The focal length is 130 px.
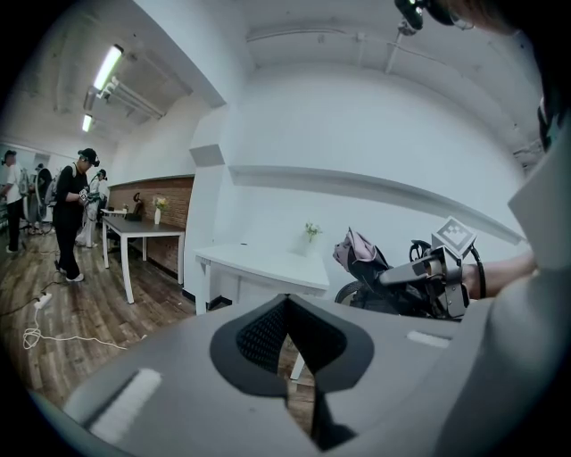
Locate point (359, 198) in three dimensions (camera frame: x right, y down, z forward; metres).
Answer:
(0.646, -0.259, 1.073)

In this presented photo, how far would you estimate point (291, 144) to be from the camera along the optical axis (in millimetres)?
1057

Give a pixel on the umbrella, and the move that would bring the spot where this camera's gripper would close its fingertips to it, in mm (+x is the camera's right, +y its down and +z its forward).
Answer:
[359,253], offset (122, -8, 107)

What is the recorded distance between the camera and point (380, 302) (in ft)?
2.442

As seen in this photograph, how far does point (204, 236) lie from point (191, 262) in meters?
0.353

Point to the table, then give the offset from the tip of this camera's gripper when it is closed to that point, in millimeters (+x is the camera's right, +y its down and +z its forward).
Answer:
(260, 263), offset (-148, 147, 624)

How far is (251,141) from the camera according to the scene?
3.760ft

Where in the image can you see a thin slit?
[286, 357]

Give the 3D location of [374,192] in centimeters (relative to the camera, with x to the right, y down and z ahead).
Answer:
(78.9, -31.8, 104.3)

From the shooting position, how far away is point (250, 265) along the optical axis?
681 millimetres

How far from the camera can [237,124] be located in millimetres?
1173

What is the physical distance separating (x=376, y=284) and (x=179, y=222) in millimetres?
2121

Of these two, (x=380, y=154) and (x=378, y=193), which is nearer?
(x=380, y=154)

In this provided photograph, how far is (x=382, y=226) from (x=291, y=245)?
82.4 centimetres

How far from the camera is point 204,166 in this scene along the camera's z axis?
123.7 cm

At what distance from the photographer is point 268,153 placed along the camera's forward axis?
110.1cm

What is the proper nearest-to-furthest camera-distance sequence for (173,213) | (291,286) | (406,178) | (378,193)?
1. (291,286)
2. (406,178)
3. (378,193)
4. (173,213)

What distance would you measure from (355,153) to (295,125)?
1.933 ft

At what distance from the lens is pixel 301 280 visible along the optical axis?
590mm

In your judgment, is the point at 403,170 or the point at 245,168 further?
the point at 245,168
